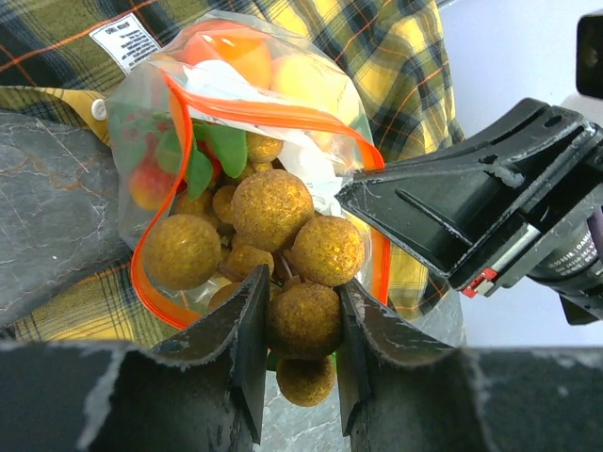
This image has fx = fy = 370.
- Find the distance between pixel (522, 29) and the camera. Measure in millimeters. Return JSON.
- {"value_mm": 637}
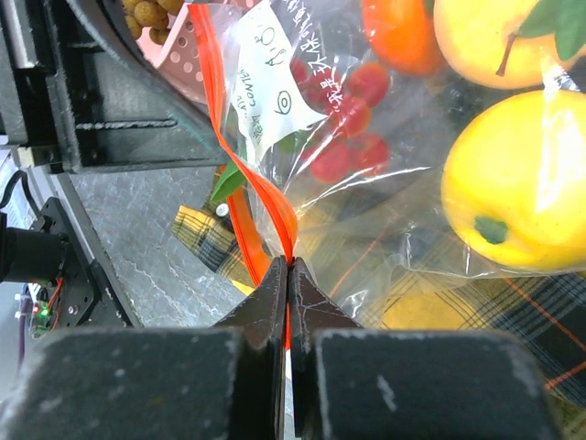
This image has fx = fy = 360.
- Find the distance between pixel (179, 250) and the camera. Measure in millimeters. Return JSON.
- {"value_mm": 350}
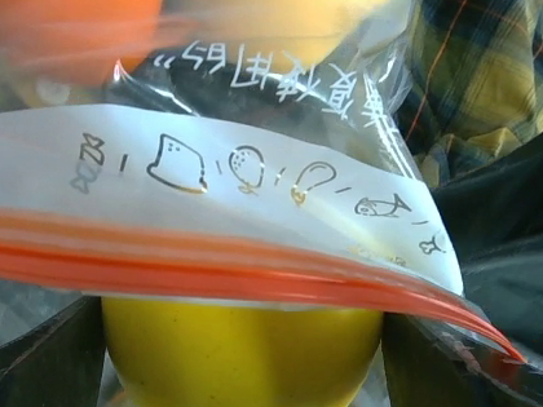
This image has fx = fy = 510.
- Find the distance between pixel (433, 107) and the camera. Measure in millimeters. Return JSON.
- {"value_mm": 431}
